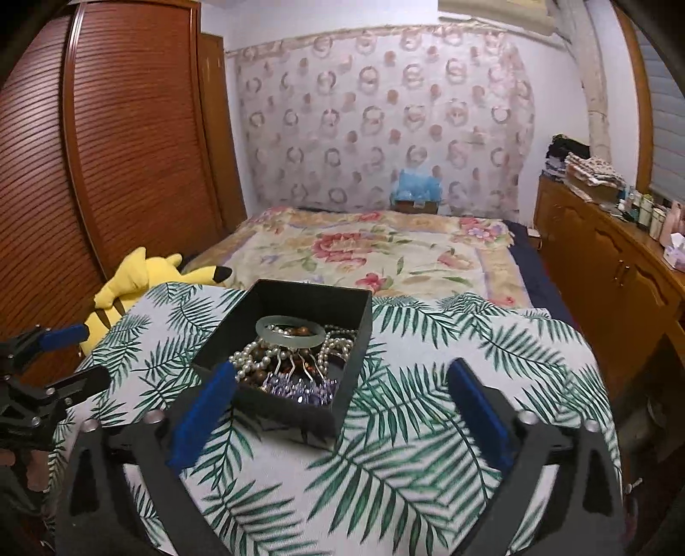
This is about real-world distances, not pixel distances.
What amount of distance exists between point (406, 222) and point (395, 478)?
1.224 metres

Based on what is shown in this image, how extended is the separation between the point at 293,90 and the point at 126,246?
5.542 feet

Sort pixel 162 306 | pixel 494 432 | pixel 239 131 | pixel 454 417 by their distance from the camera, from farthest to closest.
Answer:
1. pixel 239 131
2. pixel 162 306
3. pixel 454 417
4. pixel 494 432

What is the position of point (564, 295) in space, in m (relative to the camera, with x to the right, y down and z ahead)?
(1.400, 0.040, 1.212)

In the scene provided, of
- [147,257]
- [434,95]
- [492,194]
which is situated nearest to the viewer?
[147,257]

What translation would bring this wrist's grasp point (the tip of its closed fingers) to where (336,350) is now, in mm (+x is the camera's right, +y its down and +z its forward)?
(-5, 23, 118)

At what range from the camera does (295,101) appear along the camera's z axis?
1.656m

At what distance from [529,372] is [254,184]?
2.418 metres

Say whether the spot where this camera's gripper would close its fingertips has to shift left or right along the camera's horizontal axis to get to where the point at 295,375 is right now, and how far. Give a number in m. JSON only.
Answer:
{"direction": "left", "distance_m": 0.042}

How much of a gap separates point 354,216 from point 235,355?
4.022ft

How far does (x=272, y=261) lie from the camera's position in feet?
3.415

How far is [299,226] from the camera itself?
4.316 feet

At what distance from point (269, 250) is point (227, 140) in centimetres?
147.3

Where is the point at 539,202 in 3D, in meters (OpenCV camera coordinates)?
(1.535, -0.672, 1.530)

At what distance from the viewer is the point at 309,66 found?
1464 millimetres

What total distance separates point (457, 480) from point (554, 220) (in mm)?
1910

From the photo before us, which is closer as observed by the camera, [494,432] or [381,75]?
[494,432]

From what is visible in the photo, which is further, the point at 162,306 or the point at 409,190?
the point at 409,190

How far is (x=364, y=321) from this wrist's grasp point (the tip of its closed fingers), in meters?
0.093

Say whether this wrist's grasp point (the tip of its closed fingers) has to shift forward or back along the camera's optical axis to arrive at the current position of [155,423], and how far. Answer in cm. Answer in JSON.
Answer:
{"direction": "back", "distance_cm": 7.0}

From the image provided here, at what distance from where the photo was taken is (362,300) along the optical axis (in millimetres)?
254

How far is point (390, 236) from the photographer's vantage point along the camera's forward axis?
1153 millimetres

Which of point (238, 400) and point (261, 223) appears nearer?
point (238, 400)

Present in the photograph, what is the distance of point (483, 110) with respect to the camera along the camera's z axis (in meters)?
1.336

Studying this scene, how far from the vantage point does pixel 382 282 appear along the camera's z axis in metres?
0.862

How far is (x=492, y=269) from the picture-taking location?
2.870ft

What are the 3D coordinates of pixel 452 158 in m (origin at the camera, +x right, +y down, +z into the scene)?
(0.817, -0.956, 1.638)
